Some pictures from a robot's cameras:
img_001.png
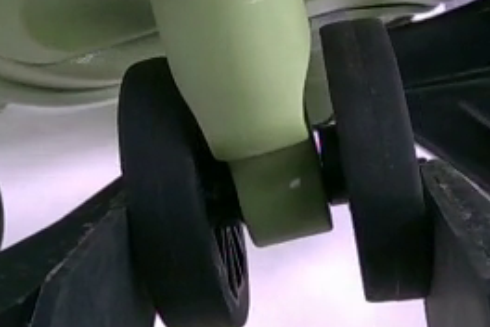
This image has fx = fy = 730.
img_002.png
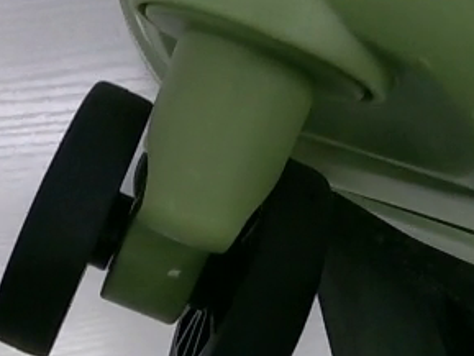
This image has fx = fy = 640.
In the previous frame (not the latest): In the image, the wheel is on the right.
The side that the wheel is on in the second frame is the left.
